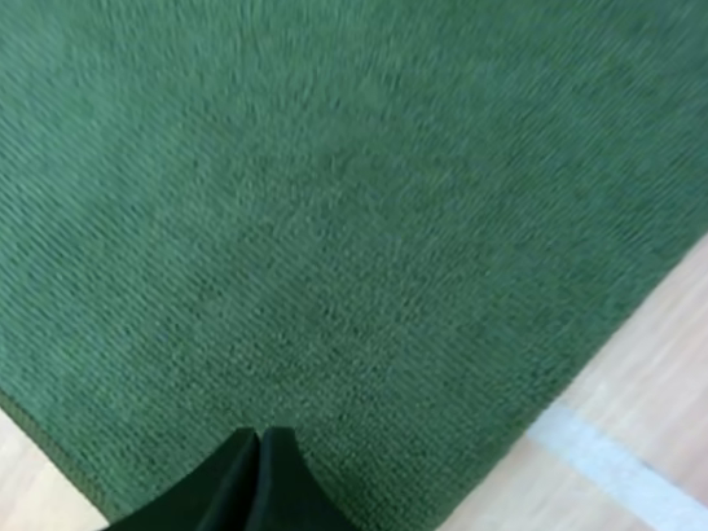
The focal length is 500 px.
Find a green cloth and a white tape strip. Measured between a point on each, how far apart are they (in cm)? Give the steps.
Green cloth: pixel (360, 223), depth ≈ 12.5 cm
White tape strip: pixel (671, 512), depth ≈ 12.3 cm
Gap in the image plane ≈ 10.5 cm
Depth gap = 12.5 - 12.3 = 0.2 cm
Total distance = √(gap in the image plane² + depth gap²) = √(10.5² + 0.2²) = 10.5 cm
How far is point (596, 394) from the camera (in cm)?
12.5
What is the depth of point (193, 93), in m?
0.130
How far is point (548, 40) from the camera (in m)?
0.118
